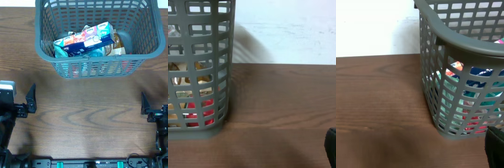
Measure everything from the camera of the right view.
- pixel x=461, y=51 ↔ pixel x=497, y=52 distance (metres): 0.040
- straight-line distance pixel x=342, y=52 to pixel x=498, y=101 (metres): 0.576
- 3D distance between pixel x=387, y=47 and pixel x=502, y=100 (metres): 0.475
